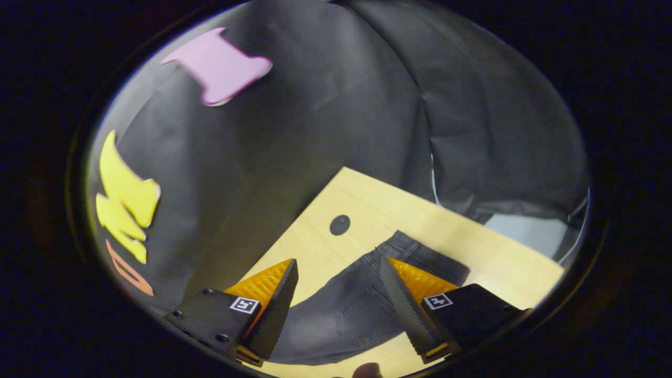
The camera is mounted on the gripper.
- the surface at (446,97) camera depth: 384 mm
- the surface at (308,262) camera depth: 346 mm
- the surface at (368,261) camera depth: 265 mm
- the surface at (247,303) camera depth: 61 mm
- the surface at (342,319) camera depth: 211 mm
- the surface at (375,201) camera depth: 350 mm
